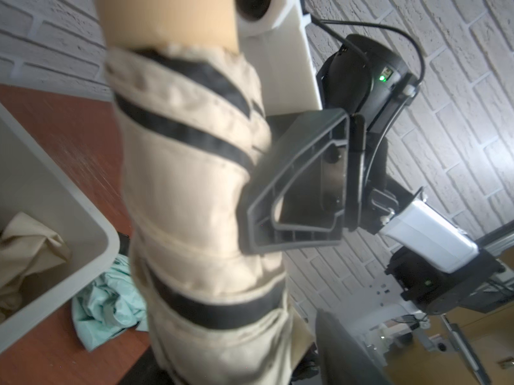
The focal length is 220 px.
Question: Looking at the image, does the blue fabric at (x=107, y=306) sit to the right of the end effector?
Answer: no

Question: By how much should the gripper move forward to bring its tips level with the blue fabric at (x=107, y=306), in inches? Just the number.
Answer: 4.7

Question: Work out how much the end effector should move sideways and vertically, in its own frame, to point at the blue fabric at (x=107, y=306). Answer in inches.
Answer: left 7.1; down 5.6

